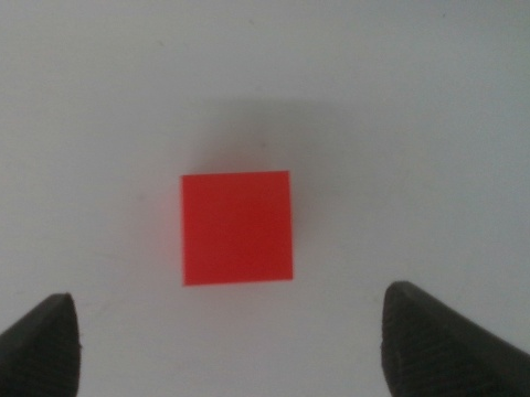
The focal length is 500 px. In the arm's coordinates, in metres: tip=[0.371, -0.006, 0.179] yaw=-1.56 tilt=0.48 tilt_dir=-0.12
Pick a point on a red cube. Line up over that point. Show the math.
Red cube: pixel (237, 227)
Where the gripper would land: (217, 286)
Error right in the picture ≈ 0.010 m
Error up in the picture ≈ 0.026 m
Picture right, in the arm's axes = (cos(yaw), sin(yaw)) = (cos(-1.56), sin(-1.56)) = (0.011, -1.000)
Picture up, in the arm's axes = (-sin(yaw), cos(yaw)) = (1.000, 0.011)
Move = error right × picture right + error up × picture up = 0.010 × (0.011, -1.000) + 0.026 × (1.000, 0.011) = (0.026, -0.010) m
Goal = tip + move = (0.371, -0.006) + (0.026, -0.010) = (0.397, -0.016) m
Distance to move = √(0.026² + (-0.010)²) = 0.028 m
Lined up already (within 0.02 m)? 0.028 ≥ 0.02, so no
